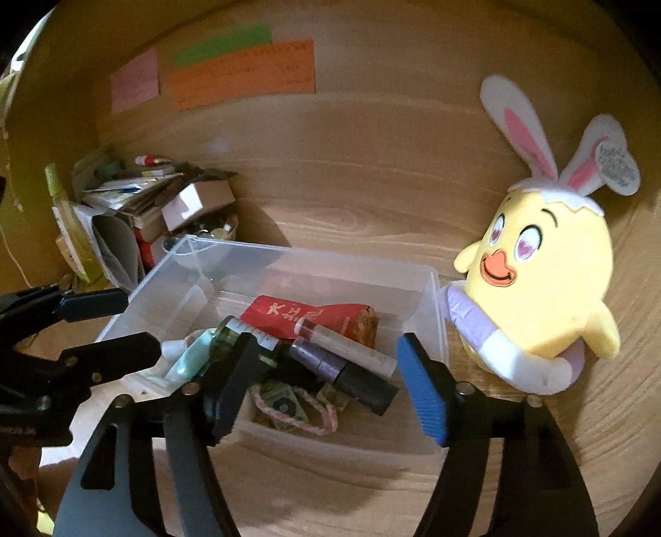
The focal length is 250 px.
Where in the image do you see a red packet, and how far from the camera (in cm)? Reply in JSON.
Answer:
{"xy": [299, 312], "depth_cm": 24.6}

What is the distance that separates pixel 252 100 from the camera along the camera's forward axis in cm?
23.5

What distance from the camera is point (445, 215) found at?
0.861 ft

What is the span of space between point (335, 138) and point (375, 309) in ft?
0.611

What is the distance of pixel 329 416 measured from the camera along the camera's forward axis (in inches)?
6.70

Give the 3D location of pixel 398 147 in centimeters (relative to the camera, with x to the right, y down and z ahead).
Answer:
(7.5, -13.1, 23.3)

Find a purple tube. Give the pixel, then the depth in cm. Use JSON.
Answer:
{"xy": [326, 364], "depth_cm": 18.1}

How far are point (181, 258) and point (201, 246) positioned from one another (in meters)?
0.026

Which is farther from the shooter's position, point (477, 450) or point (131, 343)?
point (131, 343)

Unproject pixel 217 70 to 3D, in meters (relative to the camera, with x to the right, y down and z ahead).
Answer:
(-0.132, -0.246, 0.212)

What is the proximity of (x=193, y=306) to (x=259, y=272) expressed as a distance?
9.1cm

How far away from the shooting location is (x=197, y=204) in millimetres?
259

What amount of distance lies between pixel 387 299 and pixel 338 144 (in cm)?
17.1

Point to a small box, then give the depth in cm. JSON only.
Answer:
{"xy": [193, 203], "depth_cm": 25.9}

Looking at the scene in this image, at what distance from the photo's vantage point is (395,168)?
0.816 feet

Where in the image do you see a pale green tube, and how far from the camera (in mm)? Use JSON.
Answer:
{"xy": [188, 359], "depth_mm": 188}

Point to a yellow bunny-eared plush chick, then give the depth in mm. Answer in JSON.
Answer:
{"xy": [541, 272], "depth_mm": 130}

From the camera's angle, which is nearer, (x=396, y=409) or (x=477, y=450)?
(x=477, y=450)

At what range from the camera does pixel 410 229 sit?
28.8cm

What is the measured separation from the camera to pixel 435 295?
19.0 centimetres

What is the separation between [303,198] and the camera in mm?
302

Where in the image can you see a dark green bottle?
[231, 335]

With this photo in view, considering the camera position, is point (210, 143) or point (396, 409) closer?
point (396, 409)
